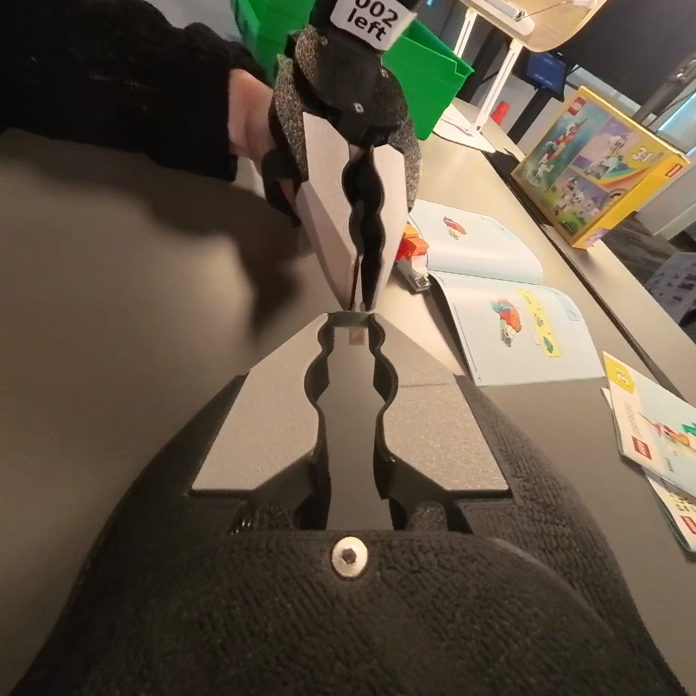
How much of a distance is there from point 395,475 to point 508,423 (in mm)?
33

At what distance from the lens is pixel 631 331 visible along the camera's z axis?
1.239 feet

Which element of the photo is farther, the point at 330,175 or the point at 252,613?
the point at 330,175

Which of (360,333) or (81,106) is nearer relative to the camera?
(360,333)

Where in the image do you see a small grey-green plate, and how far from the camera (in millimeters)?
[349, 320], 150 millimeters

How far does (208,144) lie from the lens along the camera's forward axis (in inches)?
8.99

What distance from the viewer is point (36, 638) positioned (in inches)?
3.95

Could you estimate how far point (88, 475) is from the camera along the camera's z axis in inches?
4.97

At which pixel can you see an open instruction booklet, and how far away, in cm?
[522, 314], 28.3 cm

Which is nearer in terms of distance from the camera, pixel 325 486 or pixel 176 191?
pixel 325 486

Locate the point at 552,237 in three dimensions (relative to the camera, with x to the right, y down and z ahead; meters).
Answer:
(0.311, -0.168, 0.458)

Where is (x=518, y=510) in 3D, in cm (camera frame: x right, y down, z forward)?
(3.4, 3.2, 6.0)

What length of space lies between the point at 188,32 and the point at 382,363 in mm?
255

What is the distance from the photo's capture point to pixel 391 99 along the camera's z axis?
0.183 metres

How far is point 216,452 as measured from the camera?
73 mm

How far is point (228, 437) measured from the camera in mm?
77

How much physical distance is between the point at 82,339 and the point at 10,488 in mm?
67

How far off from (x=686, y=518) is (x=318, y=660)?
1.065ft

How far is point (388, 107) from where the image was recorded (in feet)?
0.593
